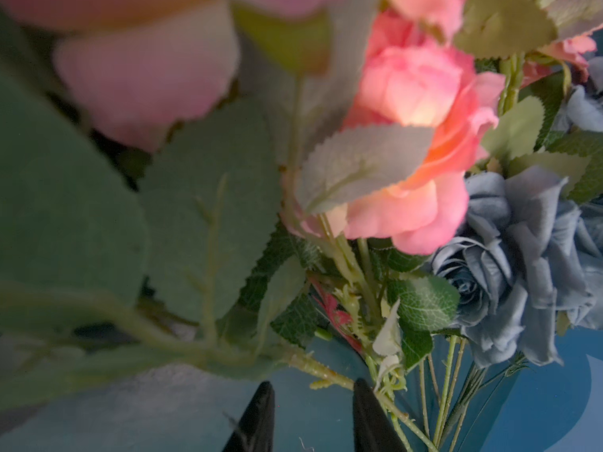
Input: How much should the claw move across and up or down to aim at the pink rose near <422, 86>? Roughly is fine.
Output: 1 in to the right / 3 in up.
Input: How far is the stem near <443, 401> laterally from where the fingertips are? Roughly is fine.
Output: 5 in to the right.
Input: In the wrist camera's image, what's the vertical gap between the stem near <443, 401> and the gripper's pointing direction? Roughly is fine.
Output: 7 in down.
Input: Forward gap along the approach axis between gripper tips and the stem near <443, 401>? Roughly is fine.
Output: 4 in.
